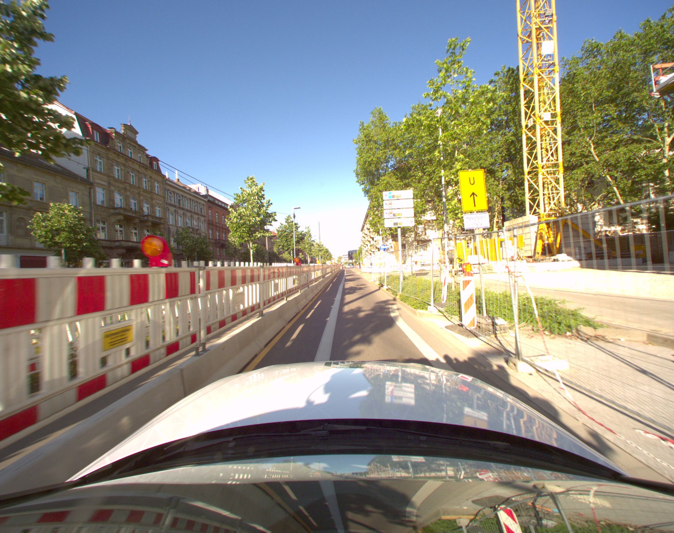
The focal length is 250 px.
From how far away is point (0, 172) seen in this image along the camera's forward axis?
12.2 feet

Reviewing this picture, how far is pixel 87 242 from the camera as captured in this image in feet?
45.7

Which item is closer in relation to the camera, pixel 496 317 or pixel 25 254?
pixel 496 317

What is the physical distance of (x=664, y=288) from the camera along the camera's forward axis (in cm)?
939

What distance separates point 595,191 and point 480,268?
117 ft

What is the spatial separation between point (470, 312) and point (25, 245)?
119 ft

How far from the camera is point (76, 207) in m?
28.0

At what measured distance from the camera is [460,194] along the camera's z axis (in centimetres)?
553

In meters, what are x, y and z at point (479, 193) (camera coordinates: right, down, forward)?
(3.06, -1.56, 5.59)

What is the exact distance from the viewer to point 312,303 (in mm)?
10390

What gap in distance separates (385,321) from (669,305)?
7042 mm

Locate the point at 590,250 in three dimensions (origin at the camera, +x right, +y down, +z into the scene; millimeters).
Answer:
(21692, -1258, 21985)

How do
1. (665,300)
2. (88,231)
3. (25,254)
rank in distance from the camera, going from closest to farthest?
1. (665,300)
2. (88,231)
3. (25,254)

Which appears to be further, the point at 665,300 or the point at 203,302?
the point at 665,300

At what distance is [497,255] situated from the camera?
22175 mm

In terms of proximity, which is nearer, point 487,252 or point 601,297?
point 601,297

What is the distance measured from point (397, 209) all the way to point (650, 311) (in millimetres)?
11312

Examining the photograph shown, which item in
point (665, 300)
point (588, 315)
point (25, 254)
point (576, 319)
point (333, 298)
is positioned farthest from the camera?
point (25, 254)

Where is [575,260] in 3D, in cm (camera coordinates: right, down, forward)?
(1832, -35, 1981)

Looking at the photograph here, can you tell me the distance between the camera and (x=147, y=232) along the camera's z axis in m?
37.8

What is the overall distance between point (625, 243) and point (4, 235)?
53.7m

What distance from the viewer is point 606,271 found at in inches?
635

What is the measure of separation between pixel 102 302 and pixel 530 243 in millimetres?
27556
